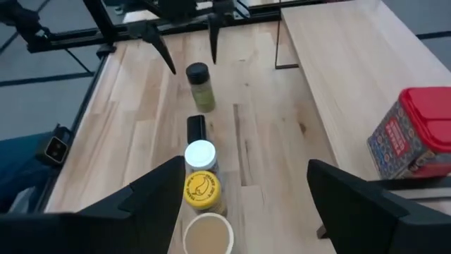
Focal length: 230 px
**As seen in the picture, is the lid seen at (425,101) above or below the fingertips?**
Above

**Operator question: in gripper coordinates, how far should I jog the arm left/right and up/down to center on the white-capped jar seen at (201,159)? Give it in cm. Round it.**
Left: 5 cm and down: 10 cm

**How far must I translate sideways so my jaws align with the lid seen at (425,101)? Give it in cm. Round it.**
Right: 16 cm

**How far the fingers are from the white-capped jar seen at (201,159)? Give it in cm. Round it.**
22 cm

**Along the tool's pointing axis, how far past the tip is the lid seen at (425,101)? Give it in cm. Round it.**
9 cm

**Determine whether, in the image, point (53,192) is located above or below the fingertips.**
Below

